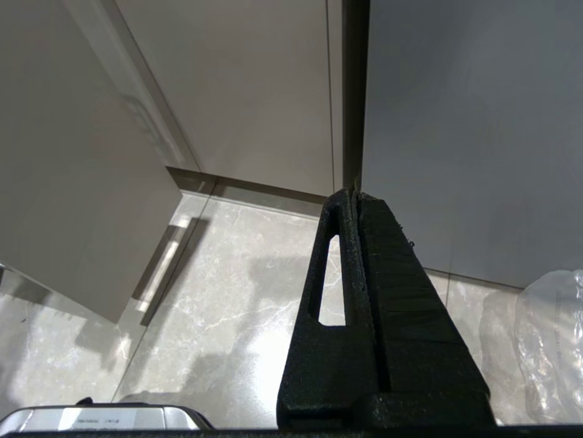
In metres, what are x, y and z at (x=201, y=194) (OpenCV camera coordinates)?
(-0.214, -0.057, 0.955)

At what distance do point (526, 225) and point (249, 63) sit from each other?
0.469m

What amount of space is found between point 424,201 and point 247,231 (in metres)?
0.437

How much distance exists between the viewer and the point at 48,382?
0.791 meters

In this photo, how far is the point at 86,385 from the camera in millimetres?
778

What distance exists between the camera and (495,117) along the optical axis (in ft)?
1.373

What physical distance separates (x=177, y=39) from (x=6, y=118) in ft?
0.785

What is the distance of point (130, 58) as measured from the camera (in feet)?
2.077

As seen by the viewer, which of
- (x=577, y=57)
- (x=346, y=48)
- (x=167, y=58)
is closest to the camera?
(x=577, y=57)

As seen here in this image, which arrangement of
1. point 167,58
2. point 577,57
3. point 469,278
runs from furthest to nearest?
point 469,278, point 167,58, point 577,57

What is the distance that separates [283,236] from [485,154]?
500 mm

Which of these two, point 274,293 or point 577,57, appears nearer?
point 577,57

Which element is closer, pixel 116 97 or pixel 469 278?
pixel 116 97

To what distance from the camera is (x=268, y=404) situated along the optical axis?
2.357 ft

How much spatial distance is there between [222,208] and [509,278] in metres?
0.628

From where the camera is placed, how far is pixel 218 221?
3.009ft

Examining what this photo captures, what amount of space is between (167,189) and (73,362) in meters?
0.392

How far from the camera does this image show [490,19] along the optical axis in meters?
0.337

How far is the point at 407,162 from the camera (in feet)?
1.732

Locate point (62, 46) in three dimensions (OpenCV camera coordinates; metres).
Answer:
(-0.285, -0.216, 0.510)

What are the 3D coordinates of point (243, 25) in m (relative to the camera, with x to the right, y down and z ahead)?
(-0.061, -0.252, 0.515)

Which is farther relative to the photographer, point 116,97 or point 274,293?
point 274,293

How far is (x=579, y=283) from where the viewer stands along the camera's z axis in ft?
2.023
